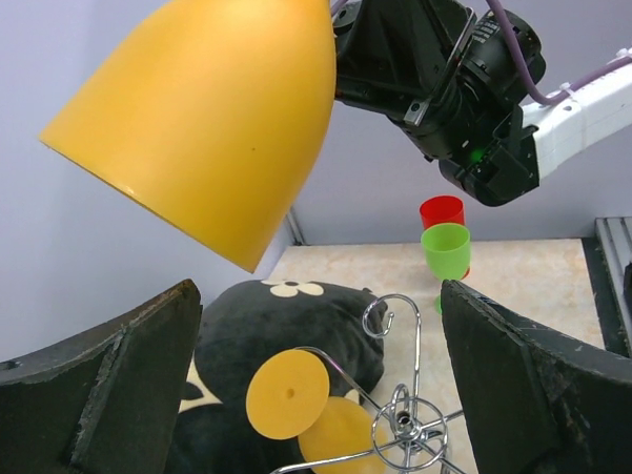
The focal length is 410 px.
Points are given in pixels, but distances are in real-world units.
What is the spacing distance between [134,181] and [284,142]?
0.048m

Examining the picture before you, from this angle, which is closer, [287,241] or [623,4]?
[623,4]

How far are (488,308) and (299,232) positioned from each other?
42.18 inches

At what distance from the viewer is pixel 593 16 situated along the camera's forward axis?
2.120 ft

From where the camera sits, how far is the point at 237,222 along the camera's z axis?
12.7 centimetres

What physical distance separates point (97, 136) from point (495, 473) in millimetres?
137

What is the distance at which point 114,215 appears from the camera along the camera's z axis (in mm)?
673

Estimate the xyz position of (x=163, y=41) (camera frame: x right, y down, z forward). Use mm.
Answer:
(-45, -58, 122)

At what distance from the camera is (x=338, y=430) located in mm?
375

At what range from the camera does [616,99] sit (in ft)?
1.185

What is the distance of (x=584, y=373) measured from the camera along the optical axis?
0.067 m

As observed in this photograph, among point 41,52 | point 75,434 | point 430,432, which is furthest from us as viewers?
point 41,52

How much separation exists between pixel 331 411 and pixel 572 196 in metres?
0.748

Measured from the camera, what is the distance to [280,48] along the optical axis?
0.129 meters

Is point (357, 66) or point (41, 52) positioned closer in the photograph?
point (357, 66)

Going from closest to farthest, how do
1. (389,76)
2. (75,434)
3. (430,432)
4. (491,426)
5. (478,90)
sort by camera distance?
(75,434) < (491,426) < (389,76) < (430,432) < (478,90)

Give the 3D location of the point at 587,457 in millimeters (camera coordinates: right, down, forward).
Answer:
(45, 37, 67)

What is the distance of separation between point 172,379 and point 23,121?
1.917 feet

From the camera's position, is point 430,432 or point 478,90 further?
point 478,90

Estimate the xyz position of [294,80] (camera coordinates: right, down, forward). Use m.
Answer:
(-0.007, -0.051, 0.133)

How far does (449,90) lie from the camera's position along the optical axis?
300 millimetres

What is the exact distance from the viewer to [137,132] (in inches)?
4.46

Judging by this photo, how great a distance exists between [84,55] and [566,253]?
3.072 feet
